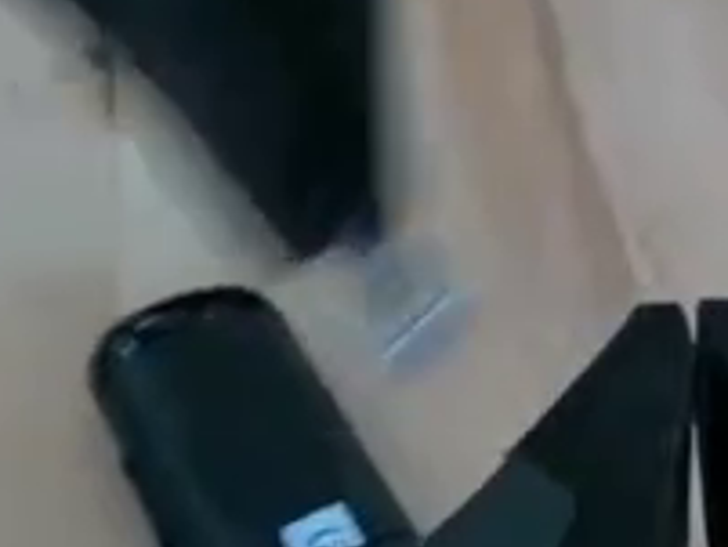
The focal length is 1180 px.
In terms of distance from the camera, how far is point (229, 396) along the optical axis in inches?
9.48

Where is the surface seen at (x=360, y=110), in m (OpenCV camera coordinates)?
(0.000, -0.022, 0.161)

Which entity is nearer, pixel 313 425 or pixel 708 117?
pixel 313 425

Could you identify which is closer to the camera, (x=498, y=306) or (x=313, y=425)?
(x=313, y=425)

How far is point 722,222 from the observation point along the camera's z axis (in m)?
0.314

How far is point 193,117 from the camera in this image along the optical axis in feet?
0.515

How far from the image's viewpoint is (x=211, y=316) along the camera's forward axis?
255 millimetres

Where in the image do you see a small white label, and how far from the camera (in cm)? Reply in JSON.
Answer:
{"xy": [320, 541], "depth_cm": 22.1}

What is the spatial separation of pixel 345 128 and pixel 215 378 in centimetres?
9.5

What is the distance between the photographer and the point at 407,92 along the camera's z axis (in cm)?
32.9

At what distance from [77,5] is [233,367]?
110 mm

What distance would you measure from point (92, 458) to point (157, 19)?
123mm

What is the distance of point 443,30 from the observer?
1.144 ft

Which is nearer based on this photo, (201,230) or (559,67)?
(201,230)

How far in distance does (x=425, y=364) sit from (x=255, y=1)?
0.134 m

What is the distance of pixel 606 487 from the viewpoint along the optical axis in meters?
0.069

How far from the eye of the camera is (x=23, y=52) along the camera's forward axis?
0.319m

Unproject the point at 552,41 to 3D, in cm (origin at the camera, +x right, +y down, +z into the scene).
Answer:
(5.7, -7.0, 35.3)
